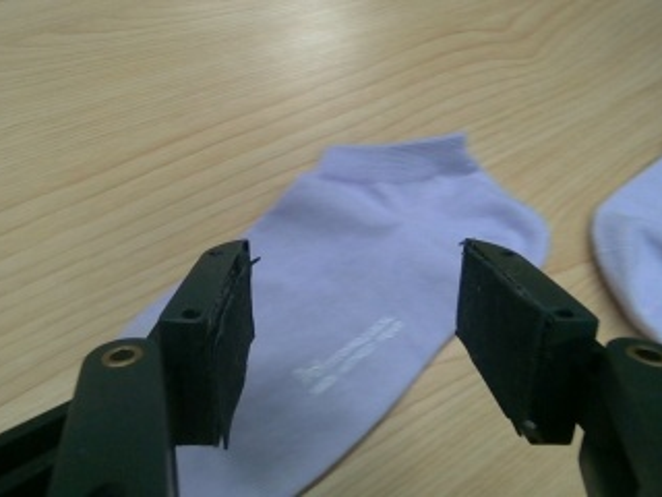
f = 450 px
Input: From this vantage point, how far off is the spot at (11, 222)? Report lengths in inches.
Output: Estimated at 6 inches.
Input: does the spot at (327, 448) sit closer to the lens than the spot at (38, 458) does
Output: No.
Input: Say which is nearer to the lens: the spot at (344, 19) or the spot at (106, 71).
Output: I'd say the spot at (106, 71).
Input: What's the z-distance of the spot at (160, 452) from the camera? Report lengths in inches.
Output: About 2 inches from the camera.
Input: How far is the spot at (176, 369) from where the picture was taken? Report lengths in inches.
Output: Roughly 3 inches from the viewpoint.
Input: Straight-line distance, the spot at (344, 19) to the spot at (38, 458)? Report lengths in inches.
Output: Roughly 10 inches in a straight line.
